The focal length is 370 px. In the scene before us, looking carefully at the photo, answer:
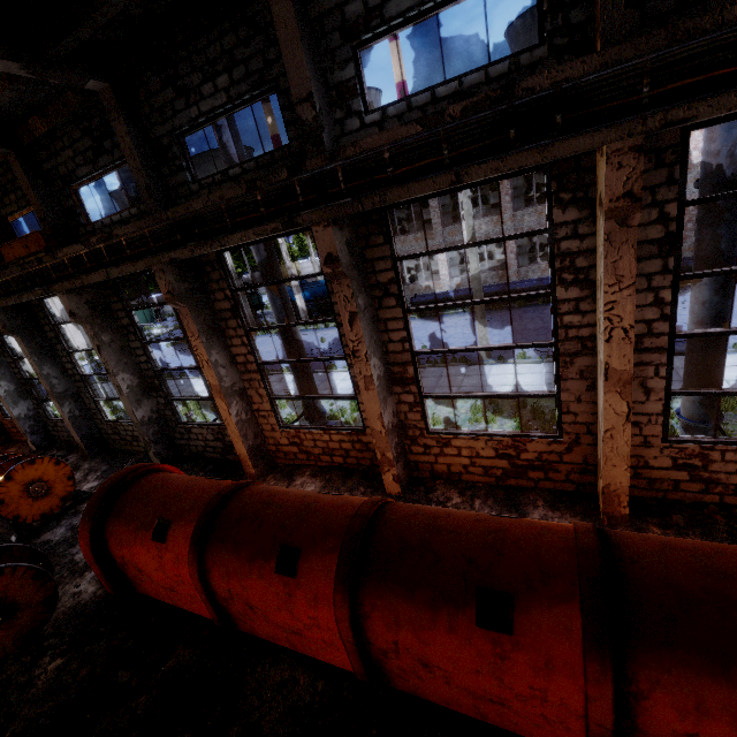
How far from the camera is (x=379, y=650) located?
5.03m

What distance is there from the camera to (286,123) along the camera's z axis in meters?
7.09

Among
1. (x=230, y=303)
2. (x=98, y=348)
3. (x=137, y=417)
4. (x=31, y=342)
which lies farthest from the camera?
(x=31, y=342)

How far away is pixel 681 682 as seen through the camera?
136 inches

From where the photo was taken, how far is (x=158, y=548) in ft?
22.6

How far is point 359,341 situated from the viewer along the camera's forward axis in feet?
24.7

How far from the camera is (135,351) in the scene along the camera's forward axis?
12078 millimetres

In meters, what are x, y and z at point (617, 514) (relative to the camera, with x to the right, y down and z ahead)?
(4.64, 2.71, 6.86)

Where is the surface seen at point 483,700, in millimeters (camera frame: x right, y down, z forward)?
(1416, 4106, 4555)

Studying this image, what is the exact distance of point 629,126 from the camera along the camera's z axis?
448 centimetres

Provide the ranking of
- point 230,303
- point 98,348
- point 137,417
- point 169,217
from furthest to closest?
point 137,417 > point 98,348 > point 230,303 > point 169,217

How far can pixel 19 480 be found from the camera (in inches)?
427

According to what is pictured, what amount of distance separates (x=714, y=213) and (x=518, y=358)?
9.81 m

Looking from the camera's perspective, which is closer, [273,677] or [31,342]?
[273,677]

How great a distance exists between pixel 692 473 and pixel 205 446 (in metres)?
13.1

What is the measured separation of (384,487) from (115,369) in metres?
9.25

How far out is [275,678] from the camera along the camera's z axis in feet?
19.6

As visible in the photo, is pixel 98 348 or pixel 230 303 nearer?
pixel 230 303

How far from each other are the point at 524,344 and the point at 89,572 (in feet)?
37.5

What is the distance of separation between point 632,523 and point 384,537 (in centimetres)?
508

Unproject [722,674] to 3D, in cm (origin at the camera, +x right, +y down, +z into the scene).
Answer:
(321, 277, 334)

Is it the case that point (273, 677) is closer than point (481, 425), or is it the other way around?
point (273, 677)

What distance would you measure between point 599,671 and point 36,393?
21.5 meters
